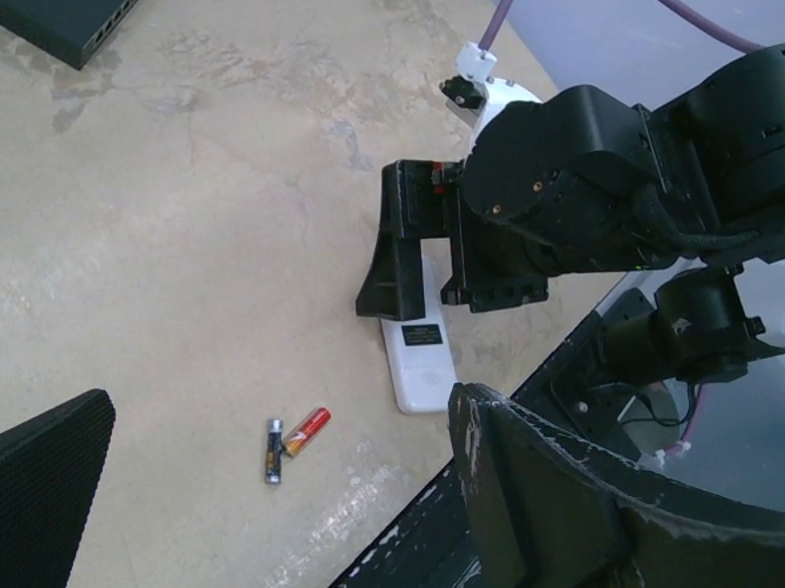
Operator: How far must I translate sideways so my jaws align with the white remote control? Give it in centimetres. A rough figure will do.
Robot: right: 9 cm
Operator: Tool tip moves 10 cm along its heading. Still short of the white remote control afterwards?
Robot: yep
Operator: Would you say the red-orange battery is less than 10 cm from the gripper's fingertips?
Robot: nope
